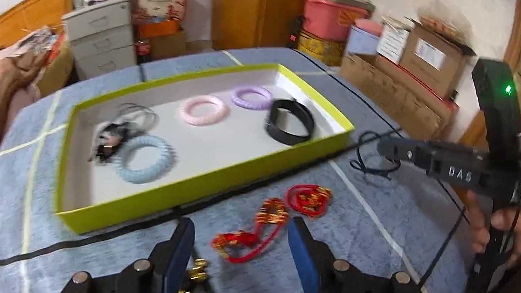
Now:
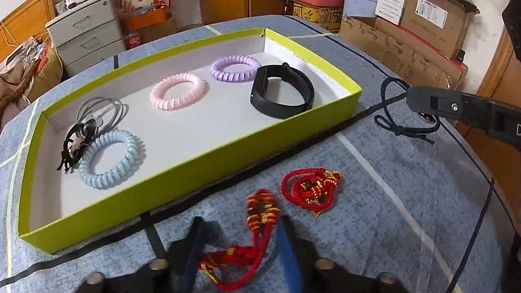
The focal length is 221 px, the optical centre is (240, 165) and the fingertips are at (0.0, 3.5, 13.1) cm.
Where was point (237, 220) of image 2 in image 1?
[251, 217]
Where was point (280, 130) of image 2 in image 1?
[287, 154]
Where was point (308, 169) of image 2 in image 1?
[307, 185]
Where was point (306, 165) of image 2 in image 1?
[305, 182]
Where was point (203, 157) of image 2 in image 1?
[228, 168]
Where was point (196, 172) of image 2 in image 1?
[221, 179]
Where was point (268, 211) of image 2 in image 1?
[280, 214]
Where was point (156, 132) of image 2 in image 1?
[186, 143]
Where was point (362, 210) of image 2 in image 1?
[345, 219]
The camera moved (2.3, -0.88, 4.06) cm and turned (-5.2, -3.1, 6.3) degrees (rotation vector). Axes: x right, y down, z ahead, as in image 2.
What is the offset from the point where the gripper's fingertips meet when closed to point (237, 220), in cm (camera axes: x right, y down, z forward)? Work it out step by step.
Match in image 1: (251, 217)
Lens distortion: small
Without the rotation = (251, 217) rotated by (5.2, 3.1, -6.3) degrees = (267, 194)
Shift in x = 267 - 237 = 30 px
Pixels from centre = 267 - 240 = 27 px
Depth = (focal length * move right - pixels from centre * move ahead) / shift = (221 * 2.3 - 27 * 4.06) / 30 = (508.3 - 109.62) / 30 = 398.68 / 30 = 13.3 cm
Right of the camera = (x - centre x) * depth / focal length = (237 - 240) * 13.3 / 221 = -0.2 cm
Down from the camera = (y - centre y) * depth / focal length = (220 - 165) * 13.3 / 221 = 3.3 cm
Offset = (right, down, depth) - fingertips = (-0.2, 3.3, 13.3) - (0.0, 3.5, 13.1) = (-0.2, -0.2, 0.2) cm
Between the fingers? yes
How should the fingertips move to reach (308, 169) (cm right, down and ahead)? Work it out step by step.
Match in image 1: (307, 185)
Lens distortion: small
Without the rotation = (307, 185) rotated by (5.2, 3.1, -6.3) degrees = (321, 157)
Shift in x = 321 - 308 = 13 px
Pixels from centre = 321 - 240 = 81 px
Depth = (focal length * move right - pixels from centre * move ahead) / shift = (221 * 2.3 - 81 * 4.06) / 13 = (508.3 - 328.86) / 13 = 179.44 / 13 = 13.8 cm
Right of the camera ≈ 4.4 cm
Down from the camera ≈ 0.3 cm
Offset = (right, down, depth) - fingertips = (4.4, 0.3, 13.8) - (0.0, 3.5, 13.1) = (4.4, -3.2, 0.7) cm
Between the fingers? no
